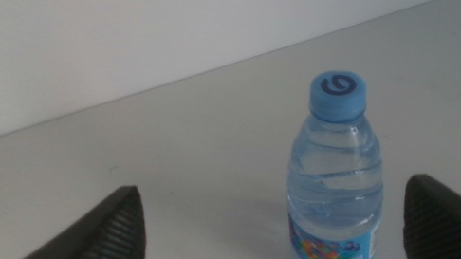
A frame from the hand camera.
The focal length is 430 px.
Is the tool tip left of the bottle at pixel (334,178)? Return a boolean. true
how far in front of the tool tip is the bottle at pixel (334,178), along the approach 12.8 cm.
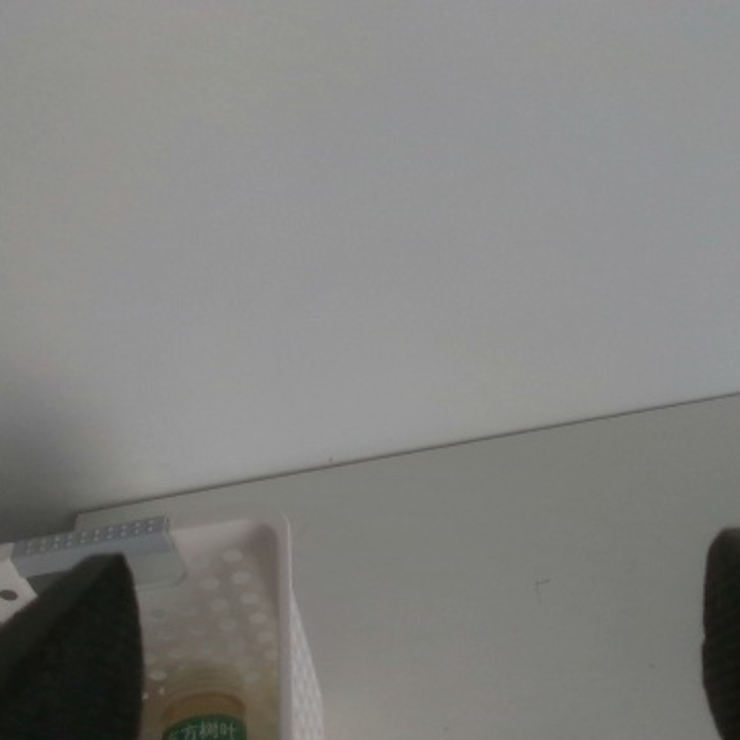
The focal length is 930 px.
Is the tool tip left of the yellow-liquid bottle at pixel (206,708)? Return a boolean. false
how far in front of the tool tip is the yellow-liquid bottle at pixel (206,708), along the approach 28.1 cm.
